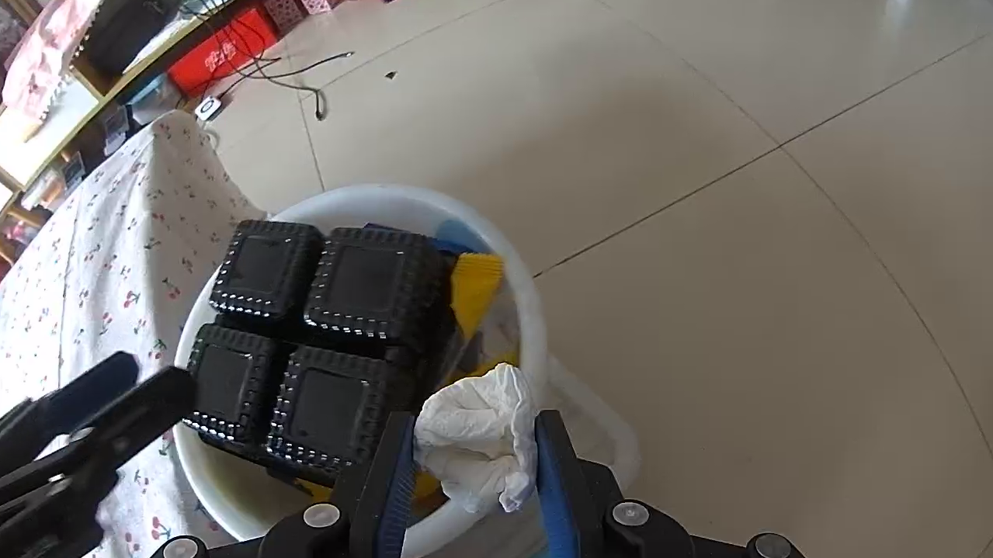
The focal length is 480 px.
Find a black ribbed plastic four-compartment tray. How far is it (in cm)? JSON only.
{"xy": [317, 341], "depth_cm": 19.4}
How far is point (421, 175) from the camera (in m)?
0.65
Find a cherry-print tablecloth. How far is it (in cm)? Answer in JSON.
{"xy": [108, 255], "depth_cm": 28.1}
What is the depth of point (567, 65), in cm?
68.1
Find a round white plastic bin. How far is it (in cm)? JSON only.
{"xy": [521, 308], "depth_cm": 19.4}
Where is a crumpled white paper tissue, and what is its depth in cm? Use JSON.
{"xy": [480, 441], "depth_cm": 11.2}
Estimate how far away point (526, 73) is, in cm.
69.5
